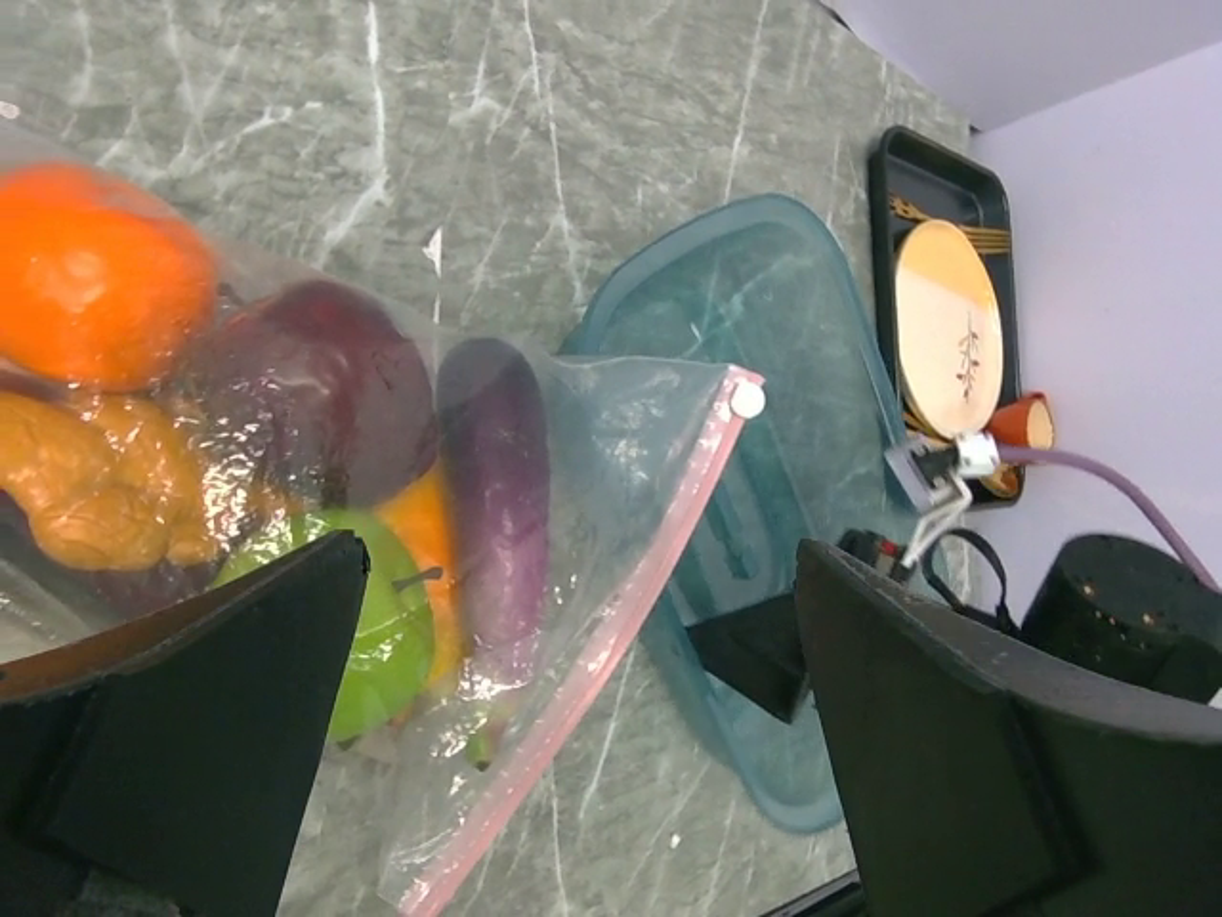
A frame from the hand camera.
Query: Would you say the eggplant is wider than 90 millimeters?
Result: No
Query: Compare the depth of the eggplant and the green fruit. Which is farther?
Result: The eggplant
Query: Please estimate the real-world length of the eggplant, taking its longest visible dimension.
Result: 146 millimeters
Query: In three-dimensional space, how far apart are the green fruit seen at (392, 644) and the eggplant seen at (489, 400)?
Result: 106 millimeters
